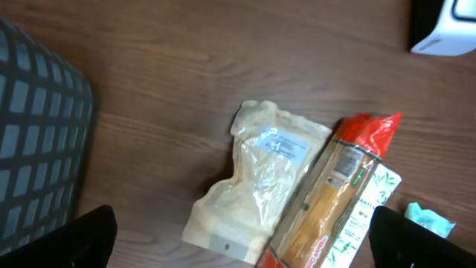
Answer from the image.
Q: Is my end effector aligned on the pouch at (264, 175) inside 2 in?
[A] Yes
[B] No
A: [B] No
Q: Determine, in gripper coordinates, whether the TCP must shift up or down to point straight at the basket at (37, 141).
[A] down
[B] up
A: [A] down
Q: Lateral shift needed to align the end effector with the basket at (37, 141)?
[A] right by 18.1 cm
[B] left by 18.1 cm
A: [B] left by 18.1 cm
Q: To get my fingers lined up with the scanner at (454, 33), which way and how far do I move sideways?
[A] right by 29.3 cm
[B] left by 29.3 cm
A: [A] right by 29.3 cm
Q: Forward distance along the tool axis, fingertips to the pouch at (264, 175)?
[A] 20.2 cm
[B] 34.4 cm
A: [A] 20.2 cm
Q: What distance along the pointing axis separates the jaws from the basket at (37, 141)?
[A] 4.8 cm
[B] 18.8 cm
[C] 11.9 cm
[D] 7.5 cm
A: [C] 11.9 cm
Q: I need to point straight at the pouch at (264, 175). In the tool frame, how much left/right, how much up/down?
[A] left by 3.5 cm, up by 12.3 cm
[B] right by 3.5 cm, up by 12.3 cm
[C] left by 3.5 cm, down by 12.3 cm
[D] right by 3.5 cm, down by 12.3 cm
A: [D] right by 3.5 cm, down by 12.3 cm
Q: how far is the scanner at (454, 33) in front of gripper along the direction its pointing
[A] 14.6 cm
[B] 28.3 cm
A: [B] 28.3 cm
